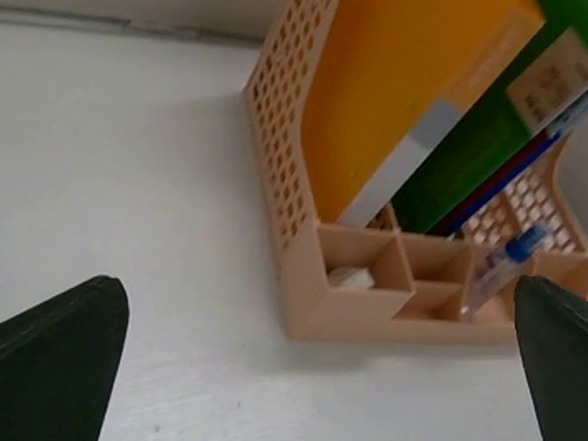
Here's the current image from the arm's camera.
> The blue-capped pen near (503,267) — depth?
560 mm
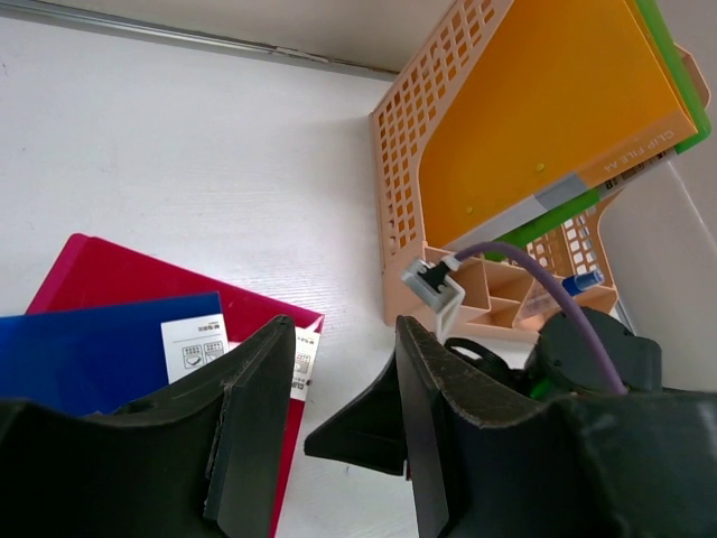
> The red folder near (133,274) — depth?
380 mm
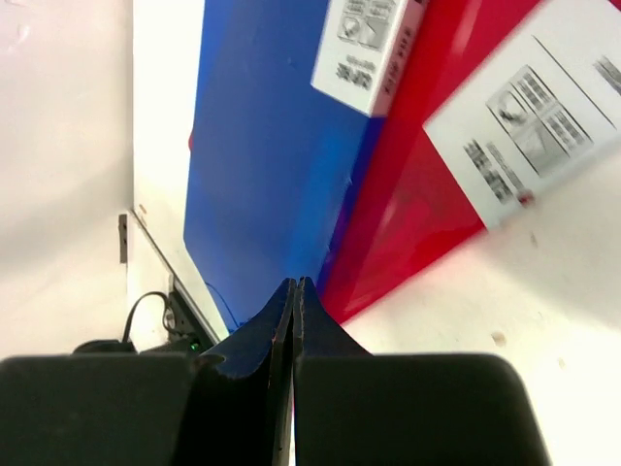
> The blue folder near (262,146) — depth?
270 mm
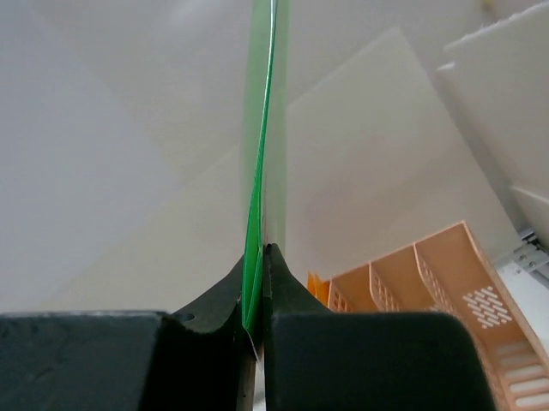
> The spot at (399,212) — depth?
746 mm
